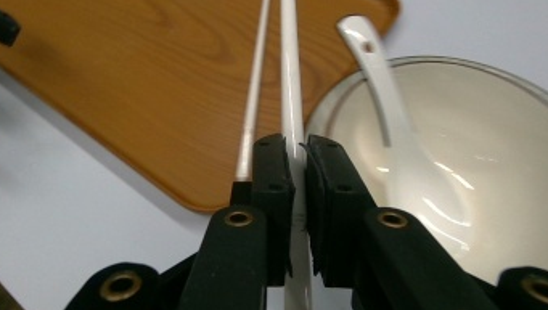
(1) Looking at this photo, is point column 404, row 0 farther from the camera than the white spoon near column 386, row 110? True or false?
Solution: True.
(2) Looking at this photo, is point column 23, row 304 farther from the camera than point column 2, row 100? True or false?
Solution: False.
(3) Looking at this photo, is point column 121, row 134 farther from the camera than point column 66, row 254? True or false?
Solution: True.
(4) What's the range from the camera to point column 84, row 140? Tell me briefly.
Solution: 9.7 inches, roughly.
(5) Guess how far point column 185, row 174 is from the lens. Tell me briefly.
Solution: Point column 185, row 174 sits about 9.0 inches away.
(6) need distance the white spoon near column 386, row 110 to point column 185, row 174
Tell me briefly.
Solution: 5.2 inches
(7) Based on this photo, what's the distance between point column 2, row 100 and point column 121, row 134? Tell me briefly.
Solution: roughly 4.2 inches
(8) How far from point column 23, row 304 is point column 66, row 254? Tell me briefly.
Solution: It's about 1.3 inches.
